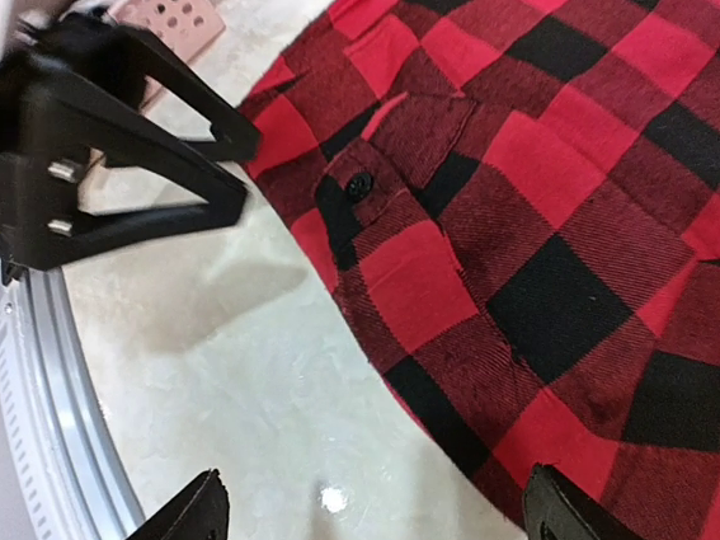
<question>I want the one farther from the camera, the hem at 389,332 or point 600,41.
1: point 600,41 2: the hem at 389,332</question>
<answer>1: point 600,41</answer>
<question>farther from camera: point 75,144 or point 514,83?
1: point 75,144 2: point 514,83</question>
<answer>2: point 514,83</answer>
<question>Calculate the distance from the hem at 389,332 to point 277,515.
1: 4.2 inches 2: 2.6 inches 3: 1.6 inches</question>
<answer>1: 4.2 inches</answer>
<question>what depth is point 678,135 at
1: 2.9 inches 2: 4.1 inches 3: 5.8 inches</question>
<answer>3: 5.8 inches</answer>
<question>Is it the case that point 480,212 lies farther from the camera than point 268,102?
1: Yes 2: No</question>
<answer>2: No</answer>
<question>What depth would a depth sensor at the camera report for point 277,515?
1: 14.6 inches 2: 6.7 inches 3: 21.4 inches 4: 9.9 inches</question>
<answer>2: 6.7 inches</answer>
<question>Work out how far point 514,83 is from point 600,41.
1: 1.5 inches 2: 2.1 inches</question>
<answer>2: 2.1 inches</answer>
